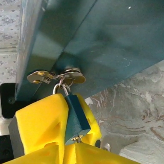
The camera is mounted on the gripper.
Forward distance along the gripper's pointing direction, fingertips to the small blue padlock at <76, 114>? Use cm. That'd be 1.3 centimetres.
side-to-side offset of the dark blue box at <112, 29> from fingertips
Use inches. It comes to 0.7 inches right.
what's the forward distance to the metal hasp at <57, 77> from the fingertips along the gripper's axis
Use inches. 1.2 inches.
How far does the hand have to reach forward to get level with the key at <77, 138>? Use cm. Estimated 1.0 centimetres.
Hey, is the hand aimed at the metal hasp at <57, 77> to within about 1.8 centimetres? No.
